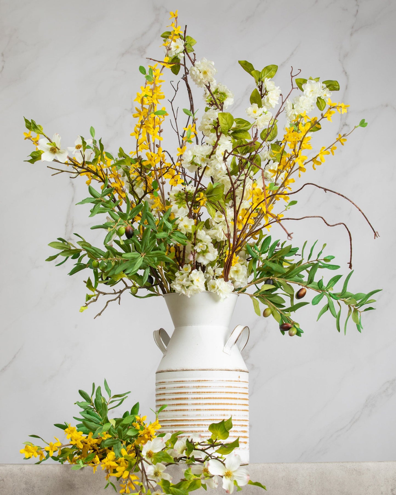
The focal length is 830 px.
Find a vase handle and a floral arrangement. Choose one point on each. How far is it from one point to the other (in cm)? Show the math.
Vase handle: at (236, 337), depth ≈ 181.4 cm
Floral arrangement: at (206, 191), depth ≈ 178.8 cm
Difference across the image ≈ 32.5 cm
Depth difference = 181.4 - 178.8 = 2.6 cm
Distance = √(difference across the image² + depth difference²) = √(32.5² + 2.6²) = 32.6 cm
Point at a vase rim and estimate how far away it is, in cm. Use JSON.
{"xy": [199, 293], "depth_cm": 182.1}
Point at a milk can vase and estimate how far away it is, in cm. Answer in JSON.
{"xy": [203, 369], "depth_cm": 176.0}
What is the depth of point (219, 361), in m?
1.775
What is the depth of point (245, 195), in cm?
185.3
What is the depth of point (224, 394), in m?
1.752
